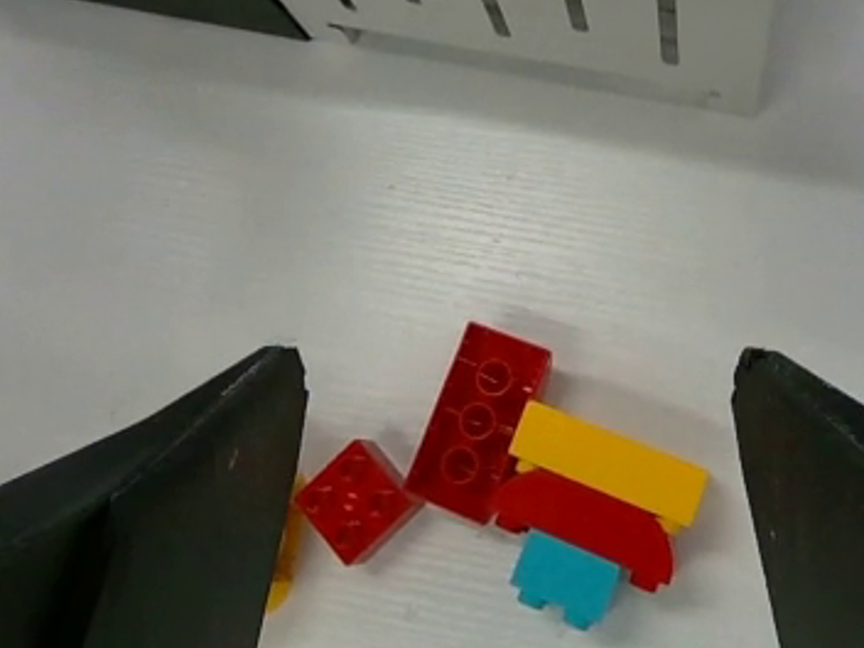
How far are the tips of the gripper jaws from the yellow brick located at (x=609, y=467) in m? 0.176 meters away.
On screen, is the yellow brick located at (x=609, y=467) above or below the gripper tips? The yellow brick located at (x=609, y=467) appears below the gripper tips in the picture.
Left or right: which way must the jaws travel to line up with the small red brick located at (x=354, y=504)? Looks like left.
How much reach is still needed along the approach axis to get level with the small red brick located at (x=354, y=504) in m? Approx. 0.067 meters.
